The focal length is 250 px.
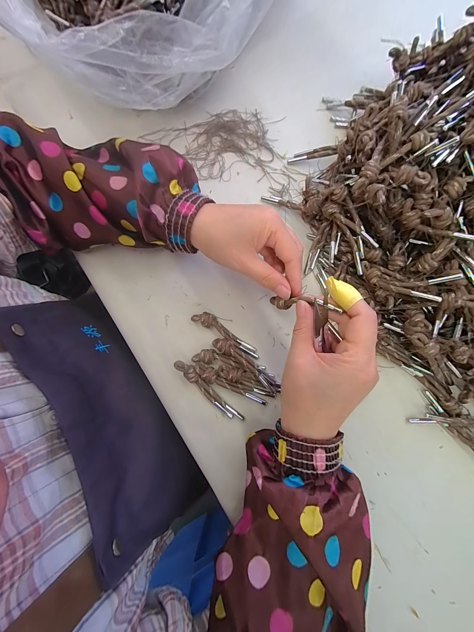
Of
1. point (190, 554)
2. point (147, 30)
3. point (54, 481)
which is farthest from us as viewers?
point (190, 554)

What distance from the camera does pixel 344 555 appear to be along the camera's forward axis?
175 mm

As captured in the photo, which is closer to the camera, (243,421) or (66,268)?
(243,421)

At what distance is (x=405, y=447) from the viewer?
0.258 meters

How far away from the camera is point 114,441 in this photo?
0.237 m

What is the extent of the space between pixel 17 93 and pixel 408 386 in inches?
26.24

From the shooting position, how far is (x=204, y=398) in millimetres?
269

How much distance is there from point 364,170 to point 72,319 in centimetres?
33.1

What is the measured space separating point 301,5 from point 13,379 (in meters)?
0.615

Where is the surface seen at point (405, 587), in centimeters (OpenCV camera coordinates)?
(16.0, 25.9, 23.6)

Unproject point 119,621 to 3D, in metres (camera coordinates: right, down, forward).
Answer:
(-0.088, 0.228, 0.184)

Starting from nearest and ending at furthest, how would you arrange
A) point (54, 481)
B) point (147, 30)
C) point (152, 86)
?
point (54, 481) < point (147, 30) < point (152, 86)

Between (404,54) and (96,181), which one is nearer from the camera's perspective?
(96,181)

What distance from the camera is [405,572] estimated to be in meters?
0.238

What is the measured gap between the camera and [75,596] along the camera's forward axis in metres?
0.166

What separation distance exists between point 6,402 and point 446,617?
0.432 m

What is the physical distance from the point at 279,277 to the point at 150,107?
26.0 centimetres

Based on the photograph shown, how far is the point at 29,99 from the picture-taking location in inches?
14.51

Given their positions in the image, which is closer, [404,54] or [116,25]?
[116,25]

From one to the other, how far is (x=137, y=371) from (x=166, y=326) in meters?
0.061

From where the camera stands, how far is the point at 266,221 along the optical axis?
0.208 metres

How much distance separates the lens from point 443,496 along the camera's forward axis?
25.0 centimetres

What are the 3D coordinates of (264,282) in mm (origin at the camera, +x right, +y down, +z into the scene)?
(26, -31, 230)
